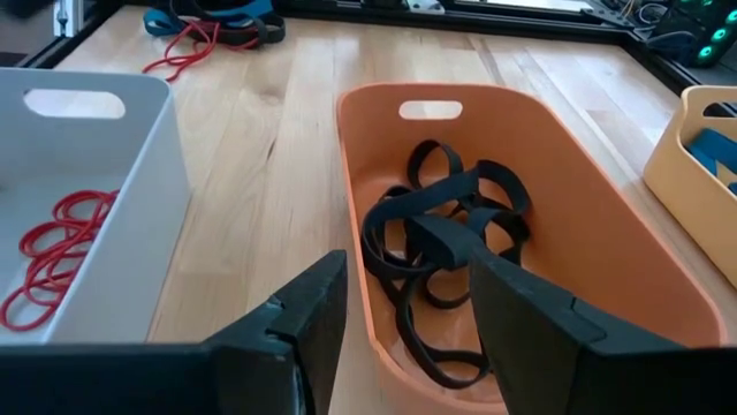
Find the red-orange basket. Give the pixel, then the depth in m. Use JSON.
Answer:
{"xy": [576, 208], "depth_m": 0.225}

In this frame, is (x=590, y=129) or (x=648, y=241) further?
(x=590, y=129)

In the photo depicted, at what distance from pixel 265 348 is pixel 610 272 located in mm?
204

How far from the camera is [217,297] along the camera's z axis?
0.22 m

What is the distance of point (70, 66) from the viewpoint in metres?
0.38

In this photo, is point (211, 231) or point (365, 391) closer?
point (365, 391)

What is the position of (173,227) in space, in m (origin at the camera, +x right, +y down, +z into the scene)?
(-0.122, 0.013, 0.235)

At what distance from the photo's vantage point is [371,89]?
25.1cm

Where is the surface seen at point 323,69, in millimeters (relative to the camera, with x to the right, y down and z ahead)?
(-49, -153, 420)

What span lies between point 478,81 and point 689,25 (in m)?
3.18

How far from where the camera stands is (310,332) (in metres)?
0.07

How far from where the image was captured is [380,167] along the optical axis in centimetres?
29.4

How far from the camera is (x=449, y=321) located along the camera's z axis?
0.720 ft

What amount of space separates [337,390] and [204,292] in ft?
0.32

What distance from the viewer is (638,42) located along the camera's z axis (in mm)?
522

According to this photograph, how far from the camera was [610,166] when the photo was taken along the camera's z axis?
34.7 cm

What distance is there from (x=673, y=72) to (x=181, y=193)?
57.9 centimetres

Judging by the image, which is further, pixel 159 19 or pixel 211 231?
pixel 159 19
